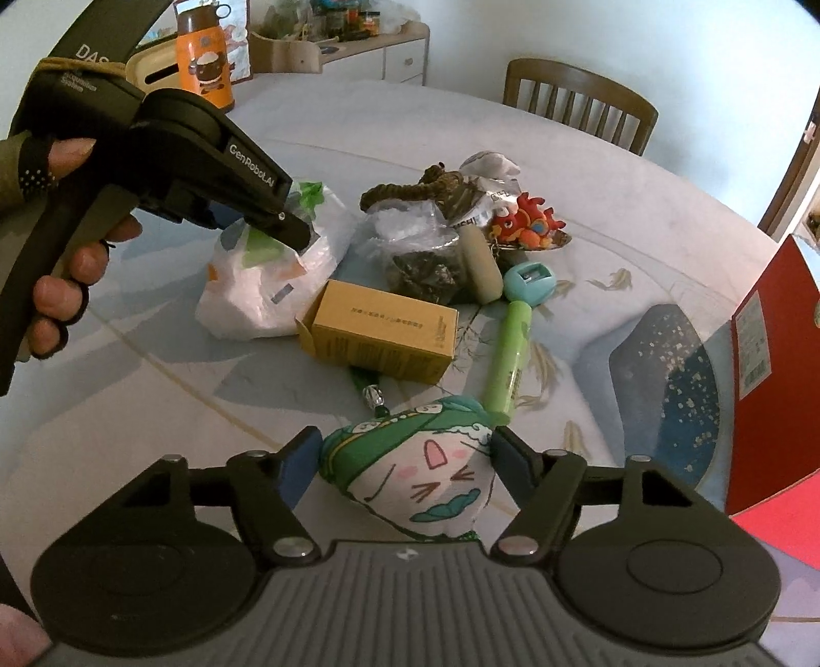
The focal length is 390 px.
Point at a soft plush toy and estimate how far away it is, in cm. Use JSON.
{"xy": [419, 466], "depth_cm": 12.1}
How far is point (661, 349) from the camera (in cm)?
23.4
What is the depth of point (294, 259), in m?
0.206
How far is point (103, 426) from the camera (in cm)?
17.6
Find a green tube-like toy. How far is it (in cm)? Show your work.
Location: (511, 357)
Opposite edges: (493, 359), (523, 367)
Size in pixels = √((523 − 493)² + (367 − 359)²) = 31 px
Physical size ≈ 1.7 cm
Distance from the camera = focal length × physical size / size in pixels = 390 × 1.7 / 31 = 21.4 cm
